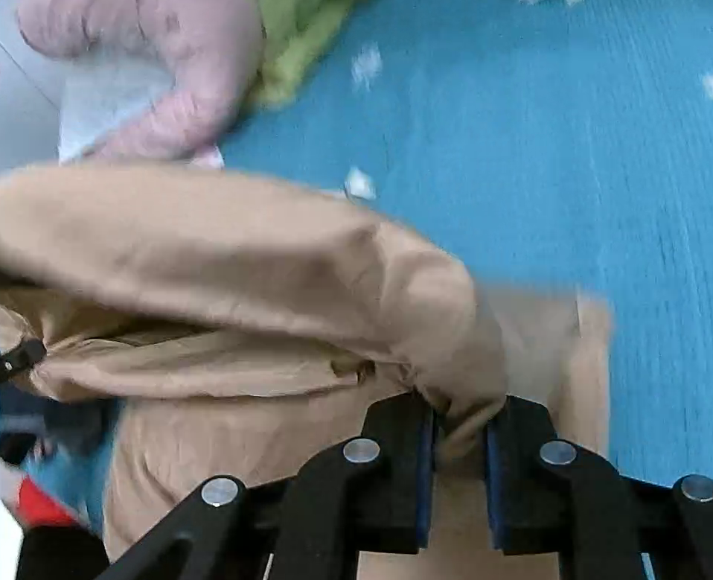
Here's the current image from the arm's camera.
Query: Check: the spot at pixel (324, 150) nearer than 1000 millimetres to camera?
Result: yes
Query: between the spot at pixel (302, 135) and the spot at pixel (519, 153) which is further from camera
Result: the spot at pixel (302, 135)
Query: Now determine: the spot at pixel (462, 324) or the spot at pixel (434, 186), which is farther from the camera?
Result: the spot at pixel (434, 186)
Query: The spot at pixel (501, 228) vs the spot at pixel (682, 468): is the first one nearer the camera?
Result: no
